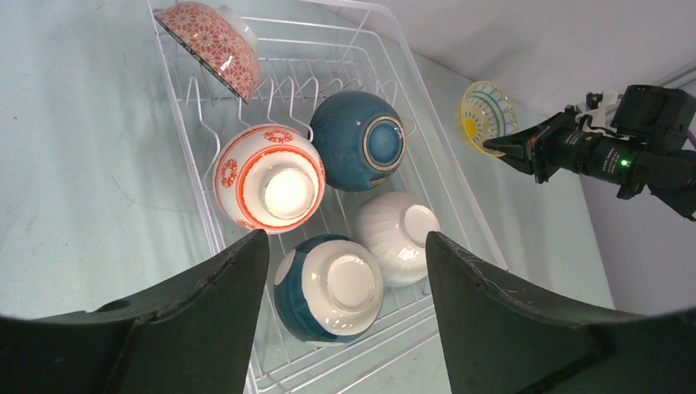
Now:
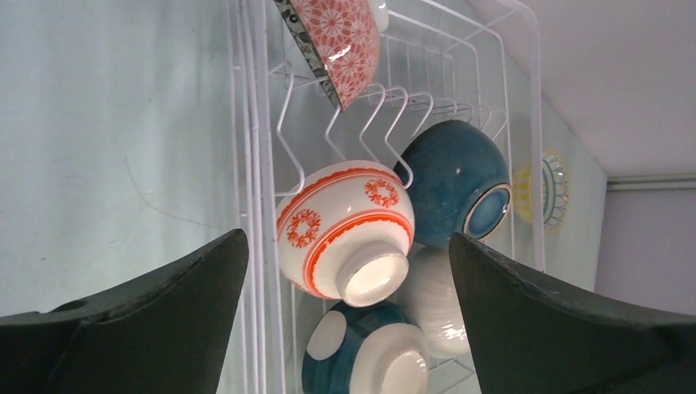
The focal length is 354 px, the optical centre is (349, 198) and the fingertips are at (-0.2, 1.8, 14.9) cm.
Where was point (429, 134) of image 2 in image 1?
[323, 104]
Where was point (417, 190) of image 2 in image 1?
[322, 142]
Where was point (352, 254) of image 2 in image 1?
[264, 176]
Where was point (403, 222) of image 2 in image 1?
[300, 152]
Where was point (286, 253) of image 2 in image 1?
[223, 196]
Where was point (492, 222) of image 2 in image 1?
[395, 150]
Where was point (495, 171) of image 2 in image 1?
[375, 109]
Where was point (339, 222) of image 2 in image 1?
[249, 159]
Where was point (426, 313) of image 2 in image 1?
[374, 240]
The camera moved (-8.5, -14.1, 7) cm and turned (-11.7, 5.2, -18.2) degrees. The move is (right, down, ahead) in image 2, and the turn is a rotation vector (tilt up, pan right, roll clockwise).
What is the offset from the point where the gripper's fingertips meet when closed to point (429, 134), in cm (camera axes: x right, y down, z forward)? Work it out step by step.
In image 1: (323, 104)
Lens distortion: small
Corrected for the turn = (323, 104) rotated by (11.7, -5.2, 18.2) degrees = (333, 12)
Disparity in y = 12 − 134 = -122 px
Pixels from centre = 12 − 198 = -186 px
Depth = (focal length × move down − pixels from centre × move ahead) / disparity = (354 × (-14.1) − (-186) × 7) / (-122) = (-4991.4 − (-1302)) / (-122) = -3689.4 / (-122) = 30.2 cm
Right of the camera = (x − centre x) × depth / focal length = (429 − 349) × 30.2 / 354 = 6.8 cm
Down from the camera = (y − centre y) × depth / focal length = (134 − 198) × 30.2 / 354 = -5.5 cm
From the fingertips = (right, down, depth) − fingertips = (6.8, -5.5, 30.2) − (-0.2, 1.8, 14.9) = (7.0, -7.3, 15.3) cm
Between the fingers? no
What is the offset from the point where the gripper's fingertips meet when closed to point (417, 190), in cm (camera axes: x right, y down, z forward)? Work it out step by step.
In image 1: (322, 142)
Lens distortion: small
Corrected for the turn = (322, 142) rotated by (11.7, -5.2, 18.2) degrees = (319, 53)
Disparity in y = 53 − 190 = -137 px
Pixels from centre = 53 − 198 = -145 px
Depth = (focal length × move down − pixels from centre × move ahead) / disparity = (354 × (-14.1) − (-145) × 7) / (-137) = (-4991.4 − (-1015)) / (-137) = -3976.4 / (-137) = 29.0 cm
Right of the camera = (x − centre x) × depth / focal length = (417 − 349) × 29.0 / 354 = 5.6 cm
Down from the camera = (y − centre y) × depth / focal length = (190 − 198) × 29.0 / 354 = -0.7 cm
From the fingertips = (right, down, depth) − fingertips = (5.6, -0.7, 29.0) − (-0.2, 1.8, 14.9) = (5.8, -2.5, 14.1) cm
Between the fingers? no
